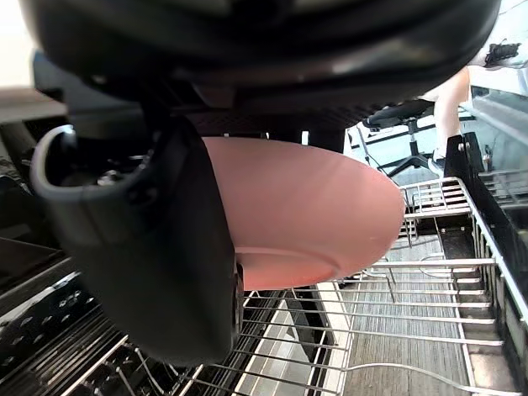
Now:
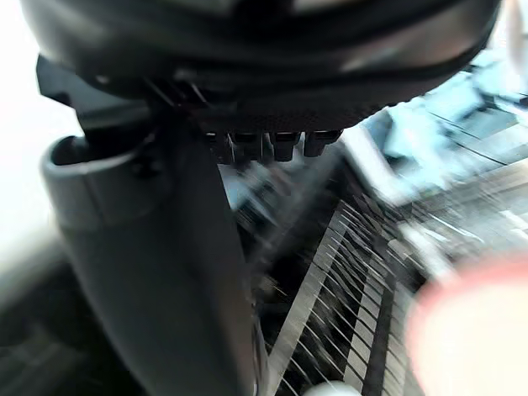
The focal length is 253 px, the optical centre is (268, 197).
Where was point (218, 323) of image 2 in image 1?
on the gripper
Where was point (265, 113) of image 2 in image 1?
on the gripper
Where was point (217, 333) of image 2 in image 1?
on the gripper
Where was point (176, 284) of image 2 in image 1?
on the gripper
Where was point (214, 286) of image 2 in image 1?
on the gripper
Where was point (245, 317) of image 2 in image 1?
on the gripper
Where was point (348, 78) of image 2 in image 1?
on the gripper
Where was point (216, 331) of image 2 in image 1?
on the gripper
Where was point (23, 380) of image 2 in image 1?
out of view
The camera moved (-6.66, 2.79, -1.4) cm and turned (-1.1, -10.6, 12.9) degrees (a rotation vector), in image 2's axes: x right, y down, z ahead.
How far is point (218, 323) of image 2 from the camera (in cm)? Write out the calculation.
In image 1: it moves with the camera, so can't triangulate
Estimated depth ≈ 6.5 cm
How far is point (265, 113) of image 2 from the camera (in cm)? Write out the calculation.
In image 1: it moves with the camera, so can't triangulate
Estimated depth ≈ 6.2 cm
